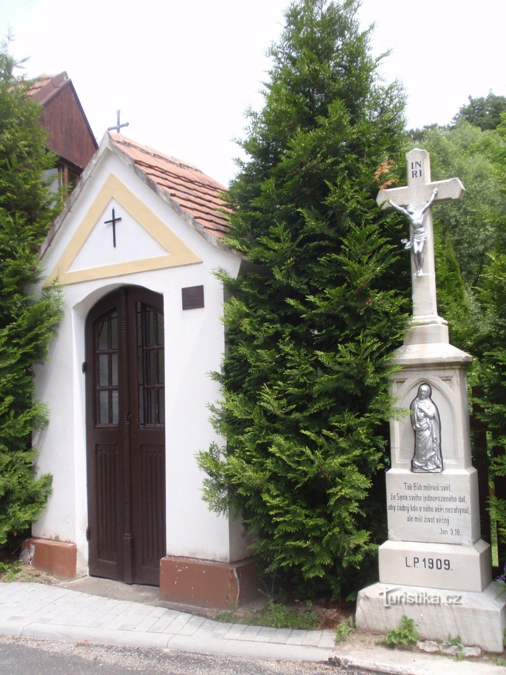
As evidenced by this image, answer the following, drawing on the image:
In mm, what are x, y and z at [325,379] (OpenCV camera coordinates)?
(535, 306, 4496)

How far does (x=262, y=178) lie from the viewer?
5.39 meters

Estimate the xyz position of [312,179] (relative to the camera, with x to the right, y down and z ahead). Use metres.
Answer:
(0.48, -1.28, 4.95)

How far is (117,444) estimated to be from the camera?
6.43 m

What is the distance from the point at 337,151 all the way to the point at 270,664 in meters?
3.83

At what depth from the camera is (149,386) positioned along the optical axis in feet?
20.6

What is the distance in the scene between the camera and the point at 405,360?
455 cm

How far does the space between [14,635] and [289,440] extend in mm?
2802

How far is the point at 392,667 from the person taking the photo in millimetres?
3902

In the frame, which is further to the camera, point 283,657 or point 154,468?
point 154,468

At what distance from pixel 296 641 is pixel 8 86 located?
22.3 feet

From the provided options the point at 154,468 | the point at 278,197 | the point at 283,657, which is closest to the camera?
the point at 283,657

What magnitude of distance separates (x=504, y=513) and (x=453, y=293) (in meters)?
4.46

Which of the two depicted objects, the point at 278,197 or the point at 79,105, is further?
the point at 79,105

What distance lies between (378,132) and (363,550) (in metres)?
3.37

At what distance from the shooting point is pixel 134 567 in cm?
619

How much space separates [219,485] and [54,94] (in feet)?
29.1

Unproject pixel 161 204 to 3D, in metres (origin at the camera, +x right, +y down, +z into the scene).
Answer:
(-0.91, -1.31, 6.05)

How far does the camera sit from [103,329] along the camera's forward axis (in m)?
6.79

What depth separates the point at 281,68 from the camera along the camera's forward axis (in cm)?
539

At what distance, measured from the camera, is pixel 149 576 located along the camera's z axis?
610 centimetres

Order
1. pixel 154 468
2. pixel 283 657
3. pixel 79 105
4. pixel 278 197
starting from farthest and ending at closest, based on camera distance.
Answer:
pixel 79 105 → pixel 154 468 → pixel 278 197 → pixel 283 657

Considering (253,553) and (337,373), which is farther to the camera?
(253,553)
